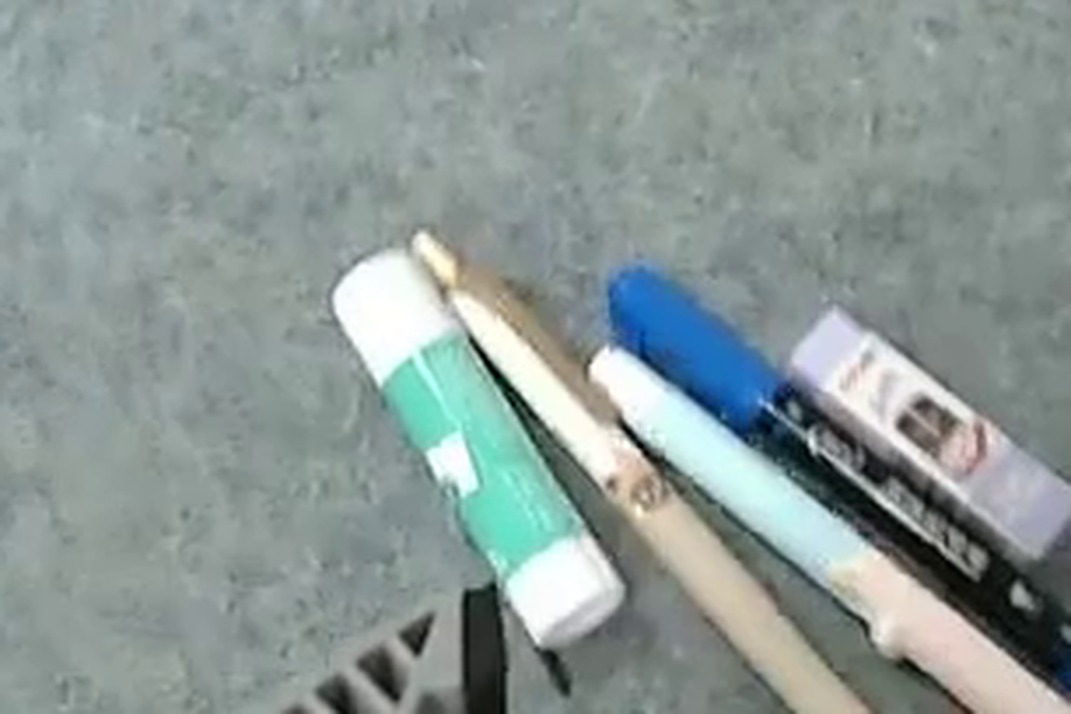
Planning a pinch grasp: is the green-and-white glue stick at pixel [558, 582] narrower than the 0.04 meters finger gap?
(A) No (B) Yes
(B) Yes
